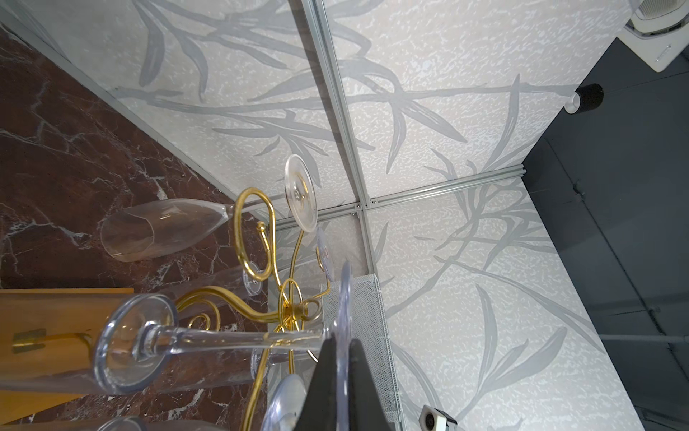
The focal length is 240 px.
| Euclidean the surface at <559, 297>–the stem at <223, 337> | 918 mm. |
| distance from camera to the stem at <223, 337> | 136 mm. |
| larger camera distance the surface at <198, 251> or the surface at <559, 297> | The surface at <559, 297>. |
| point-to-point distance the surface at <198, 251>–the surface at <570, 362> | 990 mm. |
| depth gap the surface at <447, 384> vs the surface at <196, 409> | 224 mm. |
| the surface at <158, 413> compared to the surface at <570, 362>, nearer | The surface at <158, 413>. |
